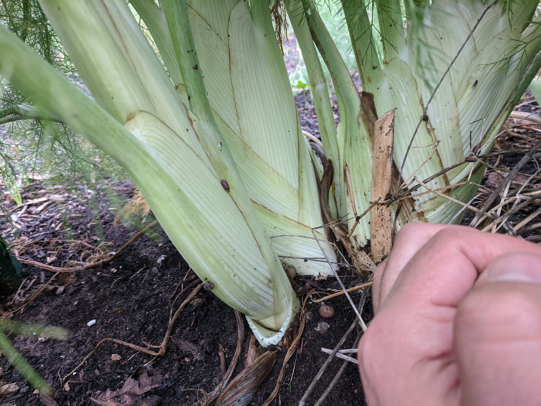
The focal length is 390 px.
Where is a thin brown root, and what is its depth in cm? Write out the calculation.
Position in the image: (88, 265)
Edges: (21, 263), (157, 223)
Span in the image = √((157 − 21)² + (263 − 223)²) = 142 px
Physical span ≈ 10.5 cm
Distance = focal length × physical span ÷ span in the image = 390 × 10.5 ÷ 142 = 28.8 cm
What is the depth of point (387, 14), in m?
0.21
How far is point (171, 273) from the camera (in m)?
0.27
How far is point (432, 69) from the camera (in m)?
0.22
